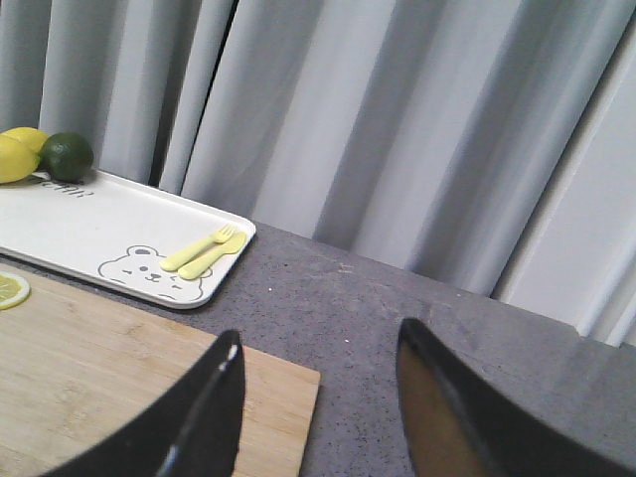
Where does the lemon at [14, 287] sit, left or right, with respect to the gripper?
Left

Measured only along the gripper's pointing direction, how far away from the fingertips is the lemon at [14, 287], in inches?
11.4 in

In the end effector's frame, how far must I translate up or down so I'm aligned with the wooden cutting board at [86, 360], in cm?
Down: 16.5 cm

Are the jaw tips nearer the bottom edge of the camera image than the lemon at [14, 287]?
Yes

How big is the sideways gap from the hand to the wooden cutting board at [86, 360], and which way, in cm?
Left: 18.5 cm

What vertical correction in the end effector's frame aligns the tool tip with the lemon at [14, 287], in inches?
Down: 5.2 in

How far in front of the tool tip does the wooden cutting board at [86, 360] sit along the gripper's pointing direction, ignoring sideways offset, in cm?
22.9 cm

